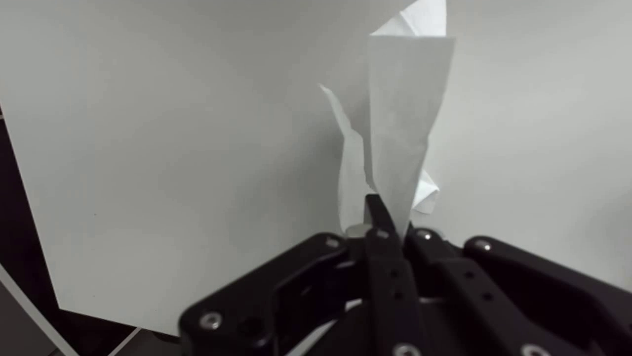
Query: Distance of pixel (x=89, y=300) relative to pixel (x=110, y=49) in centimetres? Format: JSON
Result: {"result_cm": 35.2}
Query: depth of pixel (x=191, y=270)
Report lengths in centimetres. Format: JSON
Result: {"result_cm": 43.6}
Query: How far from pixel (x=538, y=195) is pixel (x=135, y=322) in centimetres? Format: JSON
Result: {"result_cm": 51.0}
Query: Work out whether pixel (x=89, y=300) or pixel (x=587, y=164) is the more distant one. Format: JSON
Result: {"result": "pixel (x=89, y=300)"}
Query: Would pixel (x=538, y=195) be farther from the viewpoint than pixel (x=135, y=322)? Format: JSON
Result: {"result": false}
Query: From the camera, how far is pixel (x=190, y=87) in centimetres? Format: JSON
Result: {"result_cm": 35.3}
